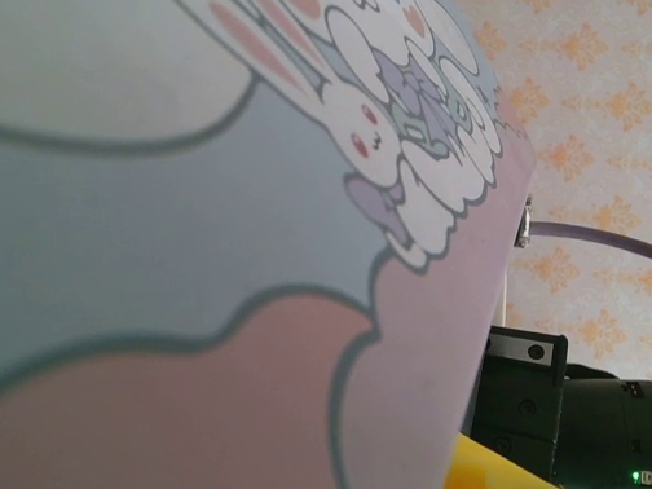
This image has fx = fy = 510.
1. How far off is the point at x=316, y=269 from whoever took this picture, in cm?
Roughly 6 cm from the viewpoint.
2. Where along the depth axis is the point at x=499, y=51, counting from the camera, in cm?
It's 66 cm away.
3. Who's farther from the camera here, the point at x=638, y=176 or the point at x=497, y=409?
It would be the point at x=638, y=176.
